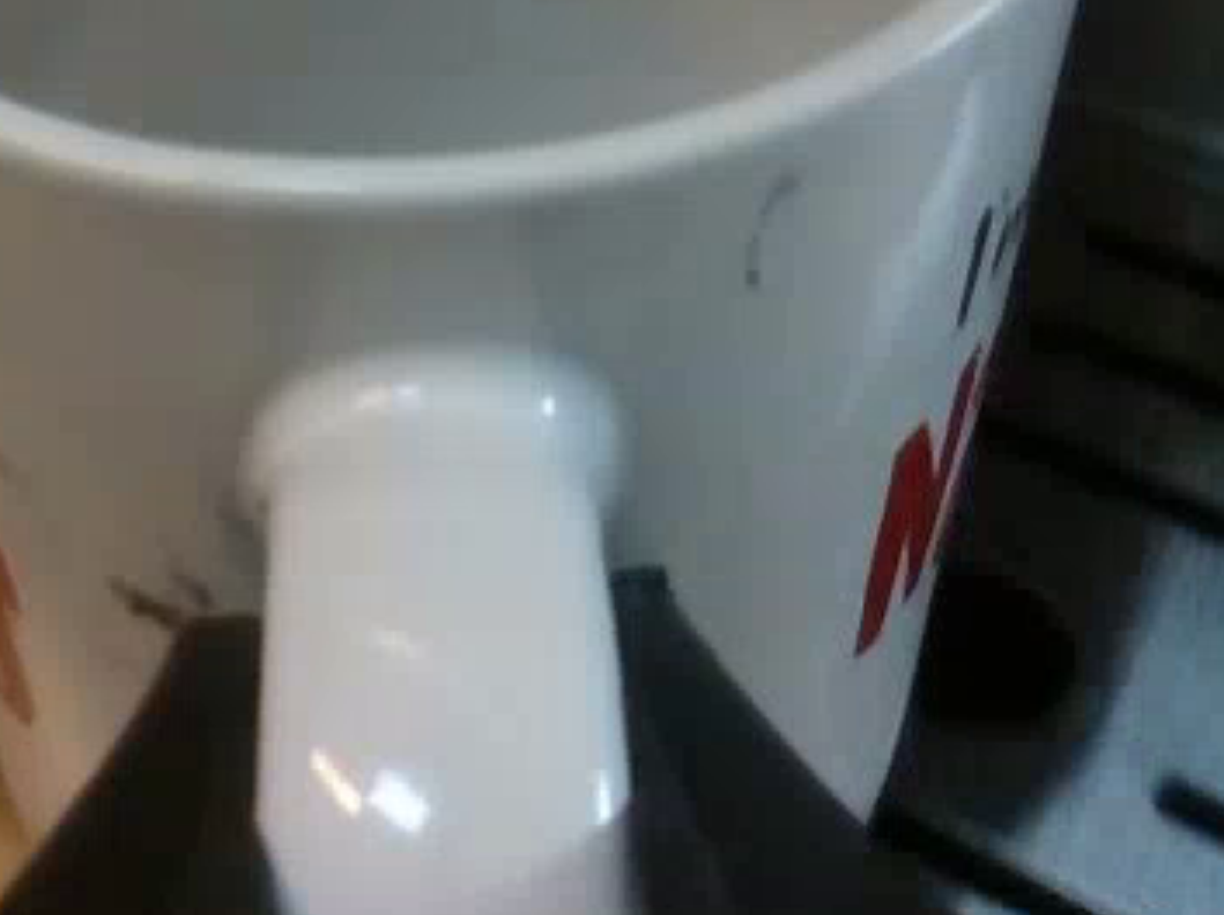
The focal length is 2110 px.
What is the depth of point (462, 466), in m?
0.102
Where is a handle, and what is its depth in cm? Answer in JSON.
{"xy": [445, 736], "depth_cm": 9.0}
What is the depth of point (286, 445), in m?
0.106
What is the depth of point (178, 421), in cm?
11.2
